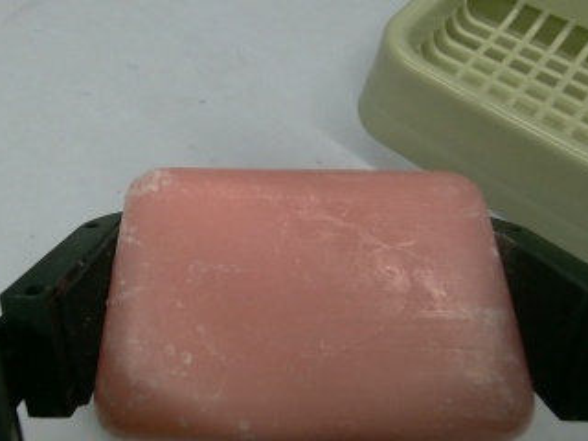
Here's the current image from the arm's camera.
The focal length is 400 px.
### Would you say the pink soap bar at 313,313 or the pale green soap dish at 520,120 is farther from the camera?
The pale green soap dish is more distant.

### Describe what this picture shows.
A pink, soap-like bar is held between two black gripper fingers above a white surface, with a pale green plastic dish with a grid nearby.

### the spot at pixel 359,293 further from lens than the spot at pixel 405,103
No.

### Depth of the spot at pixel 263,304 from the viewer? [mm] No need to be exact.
Around 68 mm.

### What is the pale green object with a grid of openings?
A plastic soap dish or tray

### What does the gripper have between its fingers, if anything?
The gripper is holding a pink bar that looks like soap.

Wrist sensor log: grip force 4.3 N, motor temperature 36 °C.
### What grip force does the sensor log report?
The reported grip force is 4.3 N.

